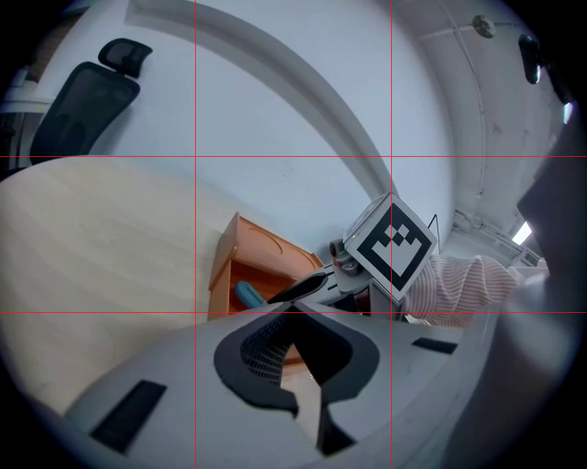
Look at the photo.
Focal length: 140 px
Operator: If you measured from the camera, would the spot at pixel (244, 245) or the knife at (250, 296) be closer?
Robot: The knife at (250, 296).
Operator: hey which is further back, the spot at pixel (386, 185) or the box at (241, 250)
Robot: The spot at pixel (386, 185).
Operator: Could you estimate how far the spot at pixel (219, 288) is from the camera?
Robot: Around 15.8 centimetres.
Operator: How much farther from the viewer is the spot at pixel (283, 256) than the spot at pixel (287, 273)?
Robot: Around 4.6 centimetres.
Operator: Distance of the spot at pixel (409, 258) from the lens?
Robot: Around 9.6 centimetres.
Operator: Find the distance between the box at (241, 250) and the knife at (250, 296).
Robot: Around 6.8 centimetres.
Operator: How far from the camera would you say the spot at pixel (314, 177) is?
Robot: Around 81.3 centimetres.
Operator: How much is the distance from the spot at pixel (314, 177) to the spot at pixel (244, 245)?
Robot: Around 73.7 centimetres.
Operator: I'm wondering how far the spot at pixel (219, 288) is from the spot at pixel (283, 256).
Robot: Around 13.8 centimetres.
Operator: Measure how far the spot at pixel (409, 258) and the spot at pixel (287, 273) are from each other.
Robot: Around 17.5 centimetres.
